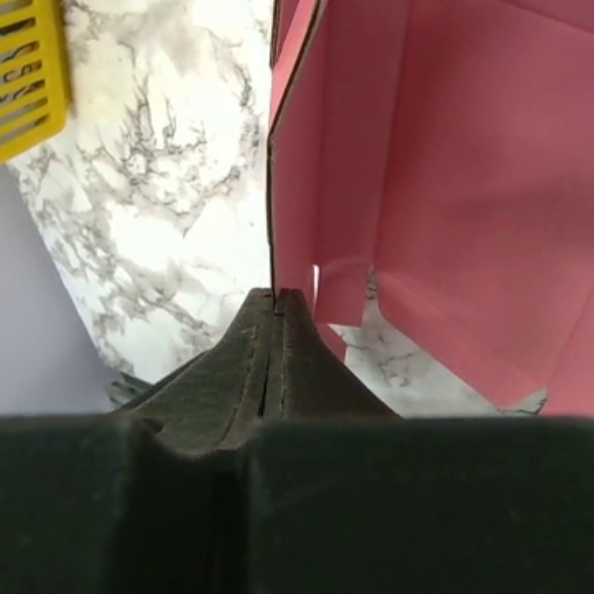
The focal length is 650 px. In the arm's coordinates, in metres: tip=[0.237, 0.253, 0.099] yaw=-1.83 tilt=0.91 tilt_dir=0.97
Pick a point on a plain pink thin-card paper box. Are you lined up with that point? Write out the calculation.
Plain pink thin-card paper box: pixel (501, 135)
Going straight down, the gripper lands at: (498, 183)
Error right in the image ≈ -0.002 m
Error up in the image ≈ 0.015 m
Image right, in the arm's axes = (cos(yaw), sin(yaw)) = (cos(-1.83), sin(-1.83)) = (-0.256, -0.967)
Image up, in the arm's axes = (-sin(yaw), cos(yaw)) = (0.967, -0.256)
Move = error right × image right + error up × image up = -0.002 × (-0.256, -0.967) + 0.015 × (0.967, -0.256) = (0.015, -0.002) m
Target = tip + move = (0.237, 0.253) + (0.015, -0.002) = (0.252, 0.251) m
Distance to move = √(0.015² + (-0.002)²) = 0.015 m
Lined up (within 0.02 m)? 0.015 < 0.02, so yes
